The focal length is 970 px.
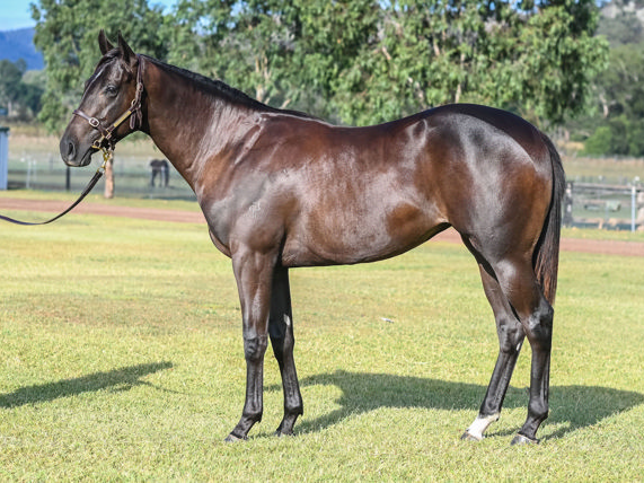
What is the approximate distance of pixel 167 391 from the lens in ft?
26.7

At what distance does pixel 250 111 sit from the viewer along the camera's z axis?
6.81m

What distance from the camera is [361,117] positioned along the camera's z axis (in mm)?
33305

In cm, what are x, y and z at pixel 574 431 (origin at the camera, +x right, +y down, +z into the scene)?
(182, 137, 698)

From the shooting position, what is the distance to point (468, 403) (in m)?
8.01

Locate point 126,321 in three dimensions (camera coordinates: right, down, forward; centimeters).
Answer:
(-233, 95, 1162)

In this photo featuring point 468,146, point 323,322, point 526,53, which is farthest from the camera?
point 526,53

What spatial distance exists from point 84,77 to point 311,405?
123 ft

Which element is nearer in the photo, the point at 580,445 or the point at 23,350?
the point at 580,445

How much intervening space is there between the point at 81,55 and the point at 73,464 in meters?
39.3

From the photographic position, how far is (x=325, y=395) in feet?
26.8

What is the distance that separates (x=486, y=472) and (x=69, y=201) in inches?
1351

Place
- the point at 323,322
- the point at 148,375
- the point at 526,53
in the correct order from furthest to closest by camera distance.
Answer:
1. the point at 526,53
2. the point at 323,322
3. the point at 148,375

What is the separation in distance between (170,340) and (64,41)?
37587mm

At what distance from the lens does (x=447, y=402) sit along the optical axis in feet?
26.4

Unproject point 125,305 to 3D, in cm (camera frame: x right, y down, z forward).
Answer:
(-260, 84, 1288)

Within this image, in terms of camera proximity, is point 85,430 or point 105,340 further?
point 105,340

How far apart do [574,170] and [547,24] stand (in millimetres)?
43628

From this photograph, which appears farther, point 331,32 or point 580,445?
point 331,32

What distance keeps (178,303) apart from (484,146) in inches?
311

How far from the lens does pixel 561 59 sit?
105 ft

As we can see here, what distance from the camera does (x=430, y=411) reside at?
296 inches

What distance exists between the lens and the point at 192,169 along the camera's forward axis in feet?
22.2
